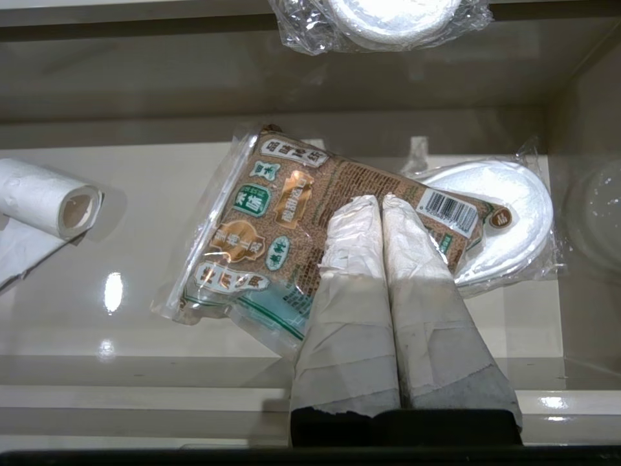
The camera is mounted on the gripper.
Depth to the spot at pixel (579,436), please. Depth: 231 millimeters.
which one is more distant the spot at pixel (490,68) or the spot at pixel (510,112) I'd go with the spot at pixel (510,112).
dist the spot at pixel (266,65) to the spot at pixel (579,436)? Approximately 348 millimeters.
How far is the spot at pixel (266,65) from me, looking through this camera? 365 millimeters, roughly.
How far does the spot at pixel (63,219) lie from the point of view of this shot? I'd estimate 455 millimeters.
